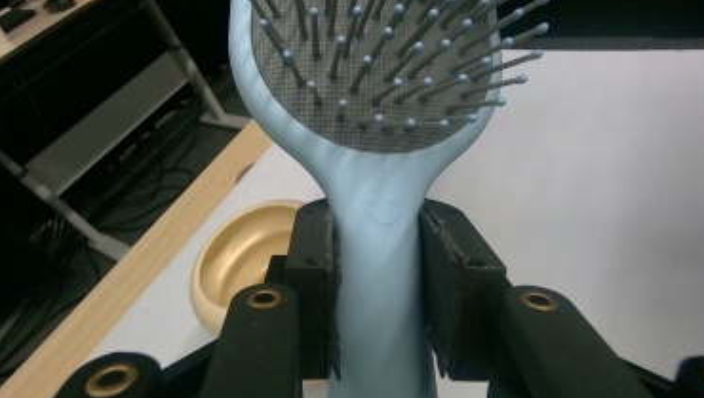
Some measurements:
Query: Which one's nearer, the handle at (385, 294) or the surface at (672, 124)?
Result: the handle at (385, 294)
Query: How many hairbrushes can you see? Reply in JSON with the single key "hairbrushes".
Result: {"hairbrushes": 1}
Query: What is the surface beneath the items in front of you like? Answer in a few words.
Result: A white tabletop with a wooden edge.
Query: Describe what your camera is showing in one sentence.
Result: A black two-jawed gripper holds a light blue hairbrush by its handle above a white surface with a wooden edge, with a round, pale yellow bowl-like container behind it.
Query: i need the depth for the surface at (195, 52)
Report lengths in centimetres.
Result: 196.1 centimetres
